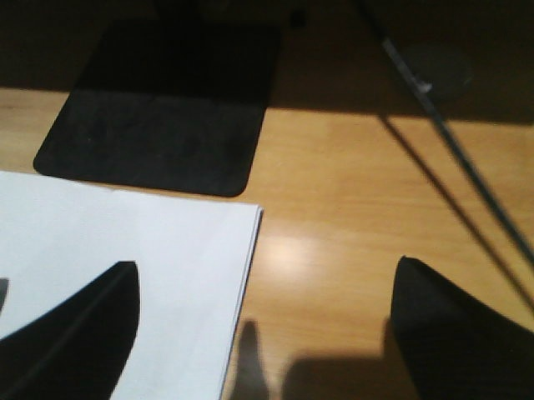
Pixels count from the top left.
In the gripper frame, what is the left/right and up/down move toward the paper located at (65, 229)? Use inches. left by 5.7, then down by 2.6
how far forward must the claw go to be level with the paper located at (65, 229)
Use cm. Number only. 16.8
